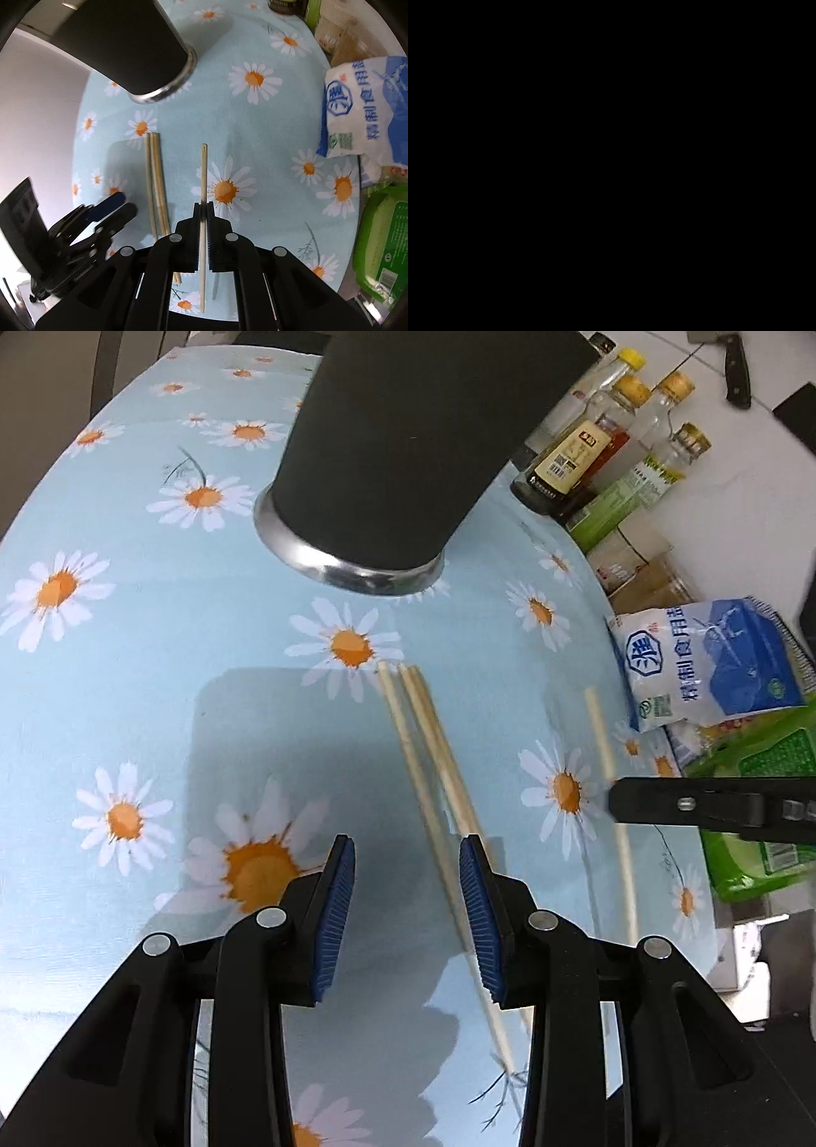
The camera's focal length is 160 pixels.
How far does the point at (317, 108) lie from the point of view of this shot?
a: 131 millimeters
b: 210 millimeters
a
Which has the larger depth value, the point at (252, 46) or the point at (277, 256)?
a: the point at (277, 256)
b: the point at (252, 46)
b
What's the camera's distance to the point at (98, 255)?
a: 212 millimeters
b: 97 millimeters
b
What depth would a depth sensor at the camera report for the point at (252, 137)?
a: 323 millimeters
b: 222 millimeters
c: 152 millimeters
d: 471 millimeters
c
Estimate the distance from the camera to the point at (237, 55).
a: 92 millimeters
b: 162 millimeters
b
